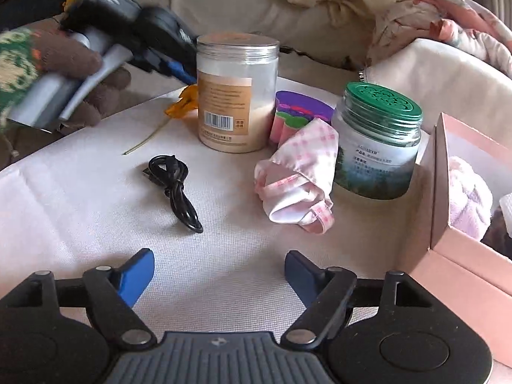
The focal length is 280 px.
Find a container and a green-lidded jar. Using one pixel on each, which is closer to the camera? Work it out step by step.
Container: at (236, 65), depth ≈ 20.3 cm
Green-lidded jar: at (375, 121), depth ≈ 16.0 cm
Comparison: 16.0 < 20.3
Answer: green-lidded jar
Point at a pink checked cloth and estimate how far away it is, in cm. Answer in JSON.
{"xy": [294, 181], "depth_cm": 17.4}
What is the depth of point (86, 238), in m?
0.173
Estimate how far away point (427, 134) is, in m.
0.304
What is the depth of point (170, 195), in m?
0.196
